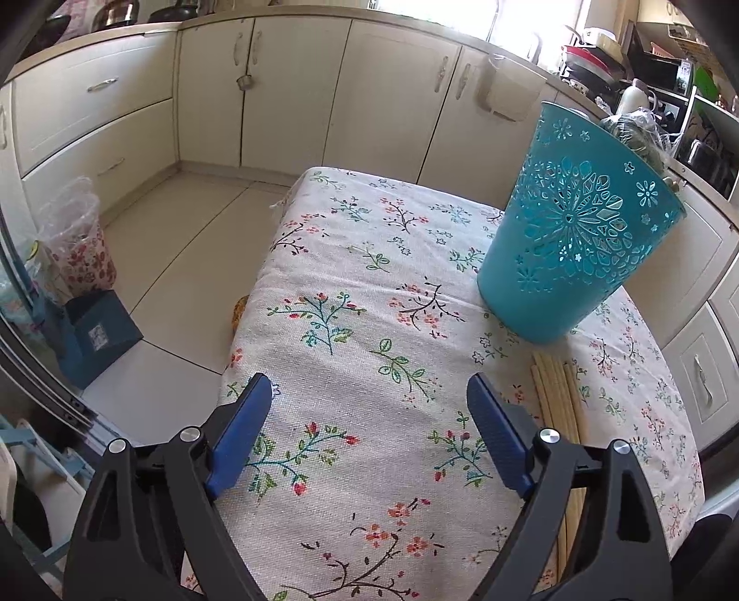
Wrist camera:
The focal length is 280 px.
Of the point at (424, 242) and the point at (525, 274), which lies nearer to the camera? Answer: point at (525, 274)
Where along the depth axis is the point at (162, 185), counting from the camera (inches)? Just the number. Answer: 38.1
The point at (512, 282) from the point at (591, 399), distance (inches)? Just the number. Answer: 4.9
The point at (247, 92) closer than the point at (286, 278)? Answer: Nope
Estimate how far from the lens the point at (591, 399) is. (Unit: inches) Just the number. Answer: 6.7
